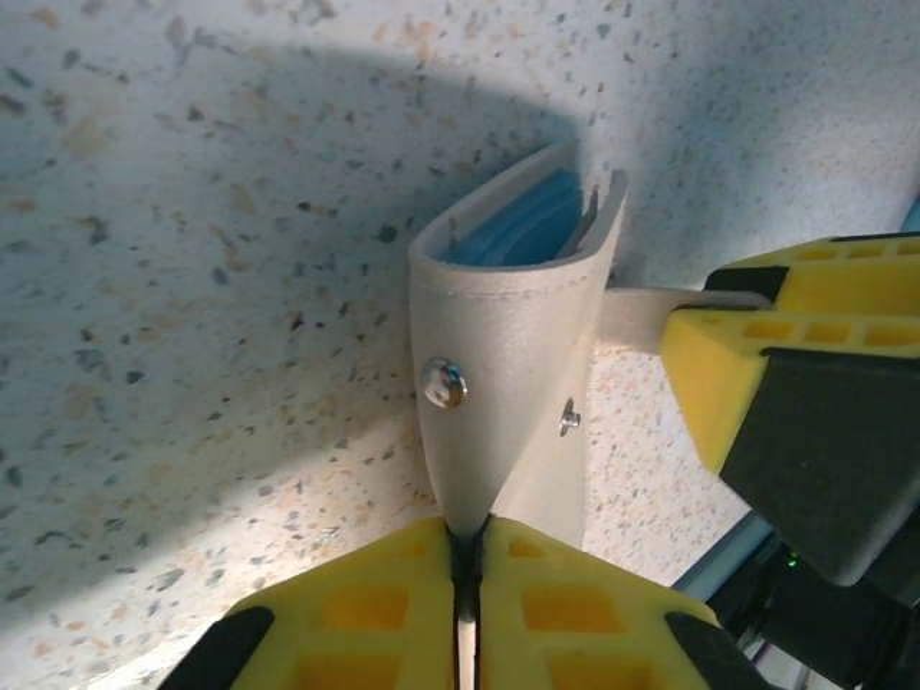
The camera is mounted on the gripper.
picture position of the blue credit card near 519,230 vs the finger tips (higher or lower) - higher
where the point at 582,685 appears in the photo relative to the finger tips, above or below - below
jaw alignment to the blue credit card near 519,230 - 10 millimetres to the right; 43 millimetres up
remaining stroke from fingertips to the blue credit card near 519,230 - 40 millimetres
